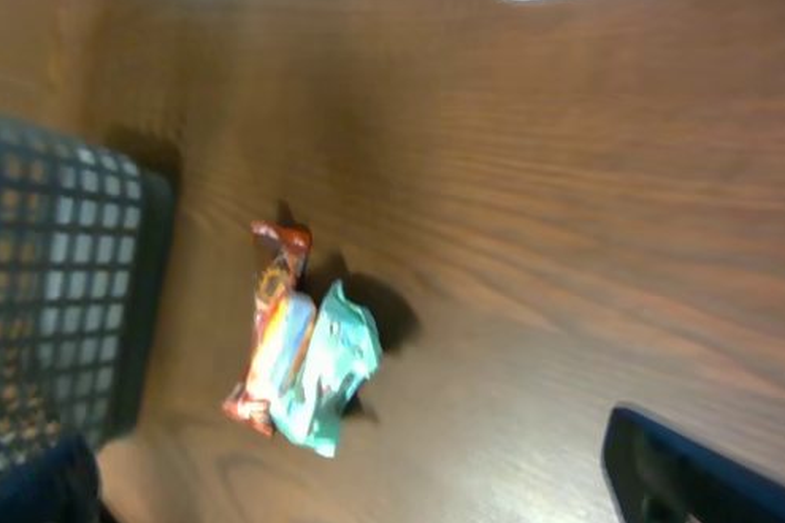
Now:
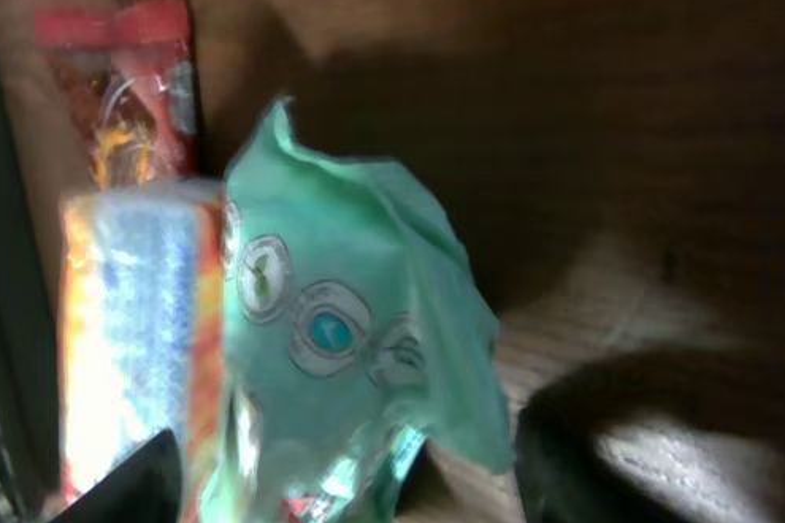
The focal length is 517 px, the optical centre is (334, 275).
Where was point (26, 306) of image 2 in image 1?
[146, 320]
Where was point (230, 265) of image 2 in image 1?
[320, 324]
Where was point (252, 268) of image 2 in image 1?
[329, 327]
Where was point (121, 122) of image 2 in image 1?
[278, 268]
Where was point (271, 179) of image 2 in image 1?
[335, 305]
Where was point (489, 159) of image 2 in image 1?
[387, 312]
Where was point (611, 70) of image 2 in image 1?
[411, 301]
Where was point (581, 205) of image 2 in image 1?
[403, 327]
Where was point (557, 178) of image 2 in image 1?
[399, 320]
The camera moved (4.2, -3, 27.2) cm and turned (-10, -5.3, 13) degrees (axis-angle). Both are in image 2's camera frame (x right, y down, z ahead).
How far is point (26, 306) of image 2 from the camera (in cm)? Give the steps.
Same point in image 1: (146, 320)
Lens distortion: small
Corrected for the turn = (146, 320) rotated by (10, 5.3, -13) degrees = (204, 265)
Shift in x = 204 - 26 = 178 px
Pixels from centre = 204 - 334 = -130 px
Depth = (focal length * move right - pixels from centre * move ahead) / shift = (517 * 4.2 - (-130) * 27.2) / 178 = (2171.4 - (-3536)) / 178 = 5707.4 / 178 = 32.1 cm
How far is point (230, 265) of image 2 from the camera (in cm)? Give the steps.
Same point in image 1: (320, 324)
Lens distortion: small
Corrected for the turn = (320, 324) rotated by (10, 5.3, -13) degrees = (369, 231)
Shift in x = 369 - 230 = 139 px
Pixels from centre = 369 - 334 = 35 px
Depth = (focal length * move right - pixels from centre * move ahead) / shift = (517 * 4.2 - 35 * 27.2) / 139 = (2171.4 - 952) / 139 = 1219.4 / 139 = 8.8 cm
